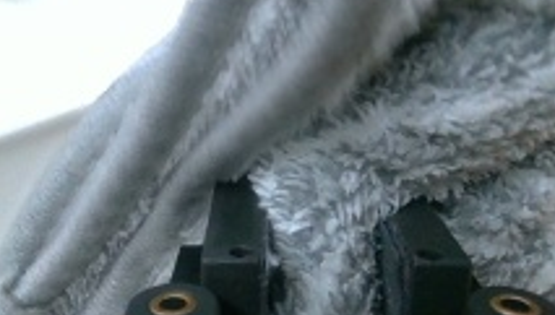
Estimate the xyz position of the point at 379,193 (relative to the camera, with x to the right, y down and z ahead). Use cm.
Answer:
(1.6, 0.6, 8.8)

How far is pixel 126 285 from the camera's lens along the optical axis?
9.4 cm

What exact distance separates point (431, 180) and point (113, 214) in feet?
0.173

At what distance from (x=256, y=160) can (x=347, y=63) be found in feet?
0.071

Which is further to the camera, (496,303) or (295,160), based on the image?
(295,160)

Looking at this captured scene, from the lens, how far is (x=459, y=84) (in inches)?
3.43

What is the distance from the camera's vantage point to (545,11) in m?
0.084

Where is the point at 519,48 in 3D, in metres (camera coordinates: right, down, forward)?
(0.035, -0.016, 0.085)

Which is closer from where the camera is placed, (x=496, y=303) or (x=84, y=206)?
(x=496, y=303)

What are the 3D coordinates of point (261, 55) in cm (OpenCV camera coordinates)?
(-0.2, -1.6, 8.9)

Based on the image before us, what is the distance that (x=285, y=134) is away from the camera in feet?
0.305

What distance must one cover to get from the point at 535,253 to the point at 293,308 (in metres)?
0.041

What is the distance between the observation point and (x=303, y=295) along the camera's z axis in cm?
8.2

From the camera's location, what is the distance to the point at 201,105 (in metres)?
0.094

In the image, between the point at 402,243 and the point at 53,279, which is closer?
the point at 402,243

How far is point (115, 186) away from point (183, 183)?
0.012m

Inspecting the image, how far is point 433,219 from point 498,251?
0.016 metres

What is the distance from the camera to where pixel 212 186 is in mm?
95

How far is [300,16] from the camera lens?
0.085m

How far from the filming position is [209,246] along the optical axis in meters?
0.076
